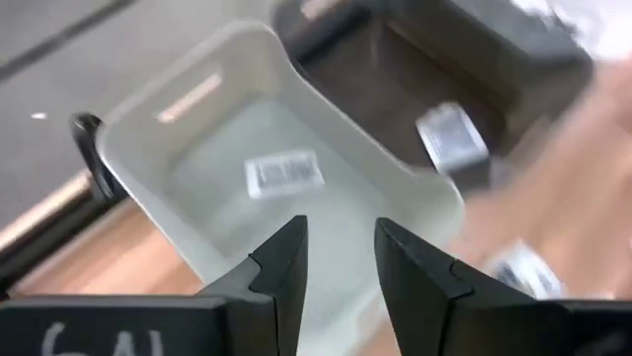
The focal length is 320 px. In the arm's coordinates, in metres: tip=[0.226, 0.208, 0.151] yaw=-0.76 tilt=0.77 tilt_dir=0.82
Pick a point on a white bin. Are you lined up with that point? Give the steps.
White bin: pixel (231, 110)
Going straight down, the gripper lands at: (333, 283)
Offset right in the picture ≈ -0.085 m
Offset up in the picture ≈ 0.139 m
Picture right, in the arm's axes = (cos(yaw), sin(yaw)) = (cos(-0.76), sin(-0.76)) = (0.725, -0.689)
Picture up, in the arm's axes = (-sin(yaw), cos(yaw)) = (0.689, 0.725)
Move = offset right × picture right + offset up × picture up = -0.085 × (0.725, -0.689) + 0.139 × (0.689, 0.725) = (0.034, 0.159) m
Goal = tip + move = (0.226, 0.208) + (0.034, 0.159) = (0.260, 0.367) m
Distance to move = √(0.034² + 0.159²) = 0.163 m
Lined up (within 0.02 m)? 0.163 ≥ 0.02, so no
